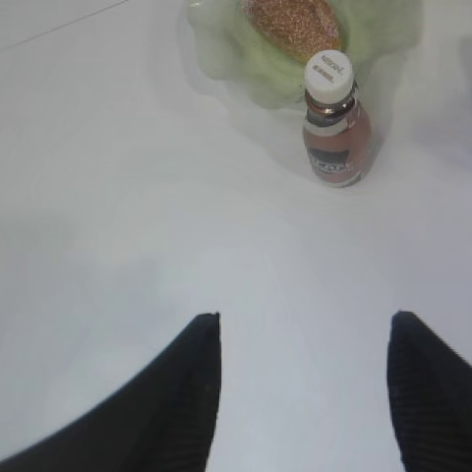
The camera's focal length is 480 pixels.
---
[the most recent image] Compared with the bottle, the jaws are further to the left in the image.
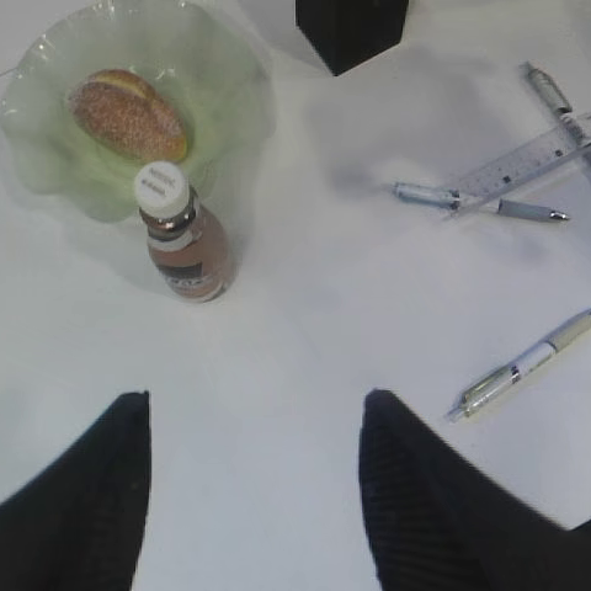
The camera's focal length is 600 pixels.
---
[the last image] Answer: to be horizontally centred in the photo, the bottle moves right.
